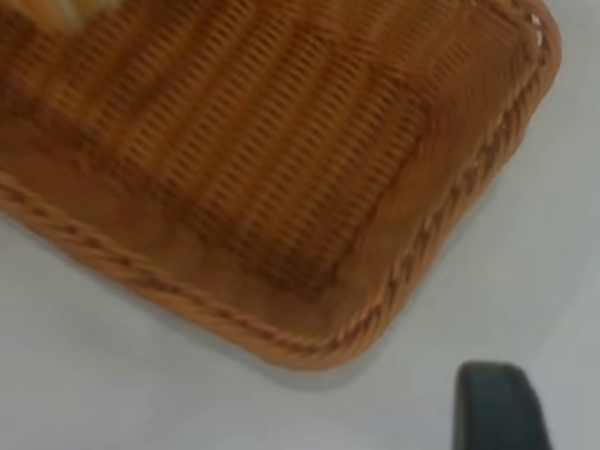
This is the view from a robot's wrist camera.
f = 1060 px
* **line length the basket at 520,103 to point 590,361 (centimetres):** 14.4
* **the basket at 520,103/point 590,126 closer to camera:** basket at 520,103
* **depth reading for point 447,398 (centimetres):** 52.2
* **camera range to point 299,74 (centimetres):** 55.6
